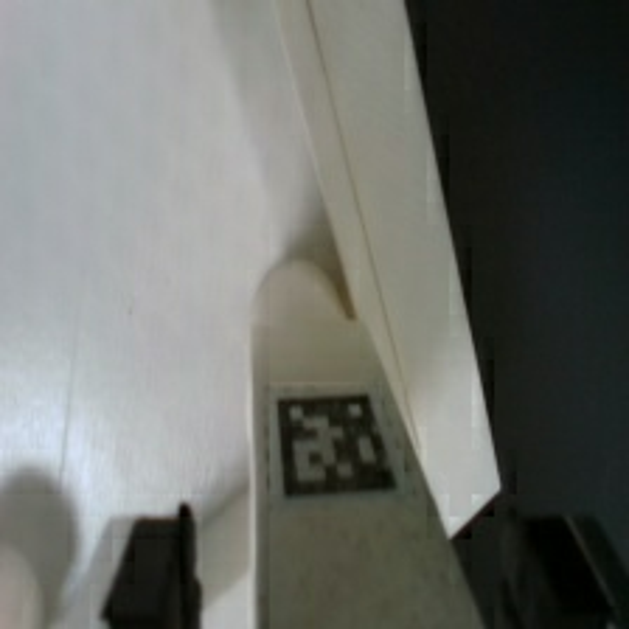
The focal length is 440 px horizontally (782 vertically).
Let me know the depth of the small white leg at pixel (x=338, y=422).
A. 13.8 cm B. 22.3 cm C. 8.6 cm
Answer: C.
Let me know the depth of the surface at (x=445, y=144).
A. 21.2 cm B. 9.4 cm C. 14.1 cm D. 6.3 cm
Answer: C.
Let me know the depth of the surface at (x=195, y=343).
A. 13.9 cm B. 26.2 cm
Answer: A.
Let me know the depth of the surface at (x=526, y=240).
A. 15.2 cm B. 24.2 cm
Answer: A.
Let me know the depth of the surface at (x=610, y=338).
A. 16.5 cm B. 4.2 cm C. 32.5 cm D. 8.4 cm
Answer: A.
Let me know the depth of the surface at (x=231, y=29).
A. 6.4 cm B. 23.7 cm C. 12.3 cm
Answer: C.
